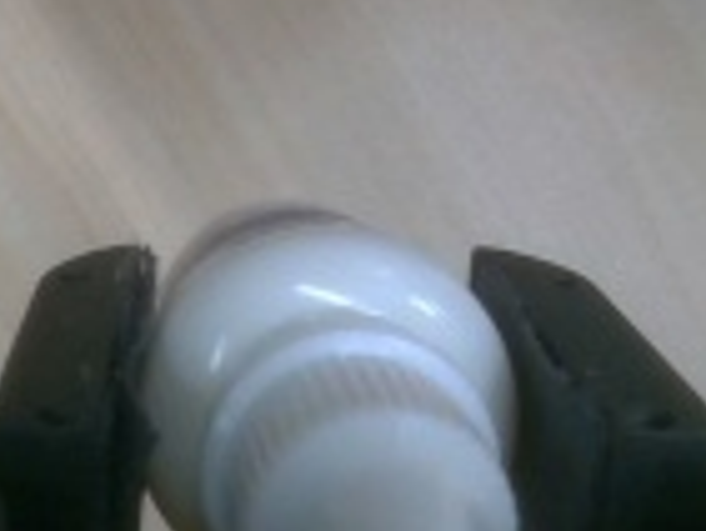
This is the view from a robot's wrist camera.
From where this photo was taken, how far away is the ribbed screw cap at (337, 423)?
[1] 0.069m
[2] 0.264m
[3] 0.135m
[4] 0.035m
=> [1] 0.069m
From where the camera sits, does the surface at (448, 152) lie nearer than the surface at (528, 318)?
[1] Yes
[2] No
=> [2] No
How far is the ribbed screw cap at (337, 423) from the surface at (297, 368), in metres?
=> 0.007m
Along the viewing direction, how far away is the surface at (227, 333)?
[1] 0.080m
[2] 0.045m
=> [1] 0.080m
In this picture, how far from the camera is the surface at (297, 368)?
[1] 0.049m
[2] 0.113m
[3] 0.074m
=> [3] 0.074m
